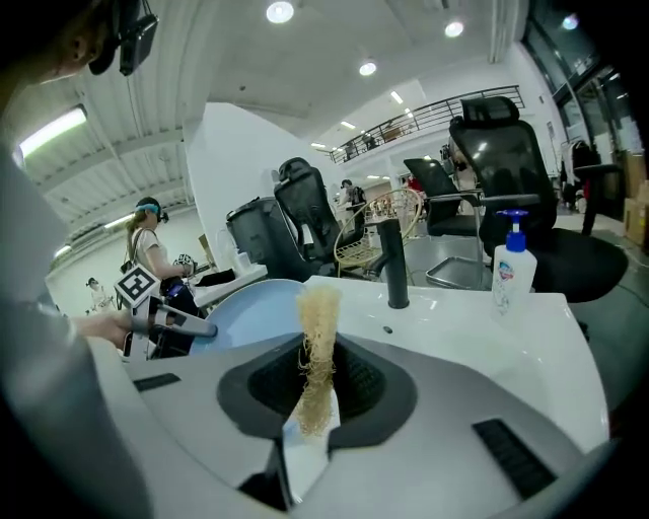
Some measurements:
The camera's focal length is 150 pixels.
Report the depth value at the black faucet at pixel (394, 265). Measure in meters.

It's roughly 0.26 m from the lens.

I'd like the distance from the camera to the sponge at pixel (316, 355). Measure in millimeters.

About 88 mm.

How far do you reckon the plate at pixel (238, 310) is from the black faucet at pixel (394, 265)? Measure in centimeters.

Estimated: 30 cm.

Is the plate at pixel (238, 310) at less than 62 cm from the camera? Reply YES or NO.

YES

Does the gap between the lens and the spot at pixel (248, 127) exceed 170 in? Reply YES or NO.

NO

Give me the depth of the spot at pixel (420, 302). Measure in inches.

Close to 11 in.

